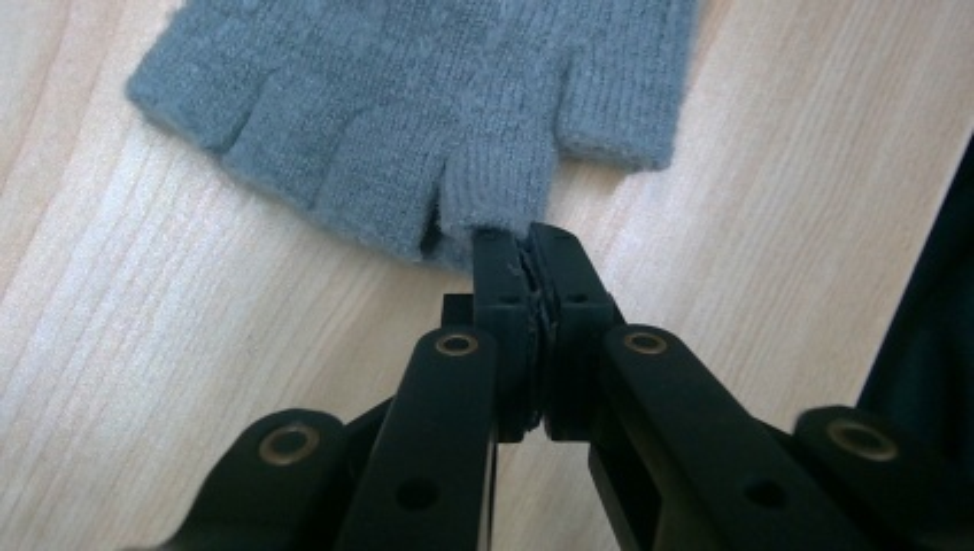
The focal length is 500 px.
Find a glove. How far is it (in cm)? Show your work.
Location: (393, 109)
Endpoints: (182, 133), (671, 133)
Size in pixels = 671 - 182 = 489 px
Real size ~ 11.8 cm
Depth = focal length * real size / size in pixels = 500 * 11.8 / 489 = 12.1 cm
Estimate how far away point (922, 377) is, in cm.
15.8
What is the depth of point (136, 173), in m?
0.12
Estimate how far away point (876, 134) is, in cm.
14.2
